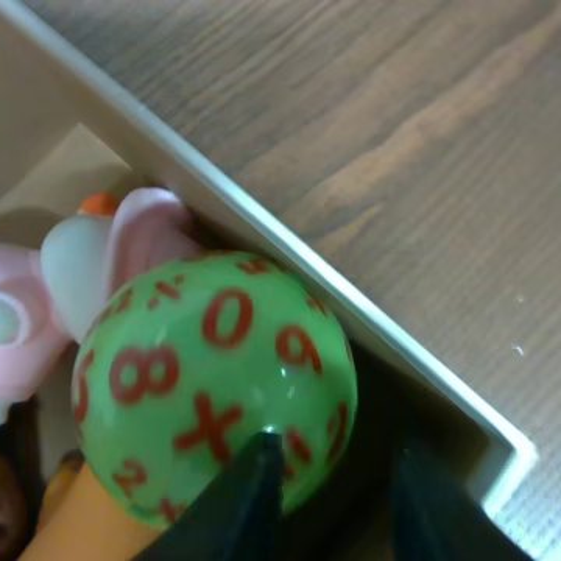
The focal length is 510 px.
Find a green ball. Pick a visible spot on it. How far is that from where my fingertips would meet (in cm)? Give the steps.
Where the fingertips would meet: at (322, 460), depth: about 9.5 cm
Green ball: at (215, 363), depth: about 9.2 cm
Forward = object depth - fingertip depth = 9.2 - 9.5 = -0.3 cm
Right of the fingertips: about -1.9 cm
Down from the fingertips: about -1.9 cm
Total distance = sqrt(forward^2 + right^2 + down^2) = sqrt((-0.3)^2 + (-1.9)^2 + (-1.9)^2) = 2.7 cm
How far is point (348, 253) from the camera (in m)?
0.20
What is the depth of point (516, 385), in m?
0.20
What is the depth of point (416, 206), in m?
0.21
